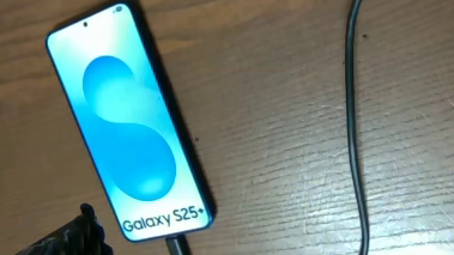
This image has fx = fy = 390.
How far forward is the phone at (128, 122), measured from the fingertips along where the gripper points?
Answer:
153mm
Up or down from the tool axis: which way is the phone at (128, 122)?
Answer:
down
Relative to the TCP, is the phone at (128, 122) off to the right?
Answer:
no
